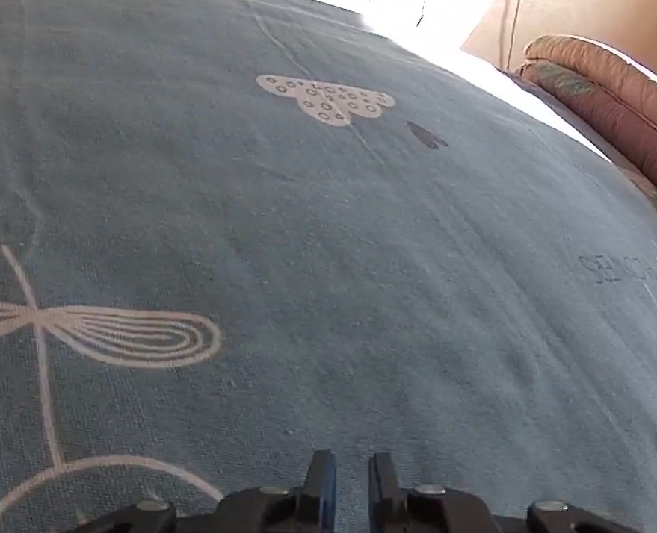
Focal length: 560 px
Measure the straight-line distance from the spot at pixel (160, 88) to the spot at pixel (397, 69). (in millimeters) 312 mm.
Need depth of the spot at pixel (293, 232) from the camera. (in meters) 0.275 m.
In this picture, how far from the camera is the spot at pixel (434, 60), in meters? 0.706 m.
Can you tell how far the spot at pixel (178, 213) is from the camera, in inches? 9.9 in.
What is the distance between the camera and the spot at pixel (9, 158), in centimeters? 23.4 cm.
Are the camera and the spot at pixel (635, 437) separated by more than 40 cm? Nope.
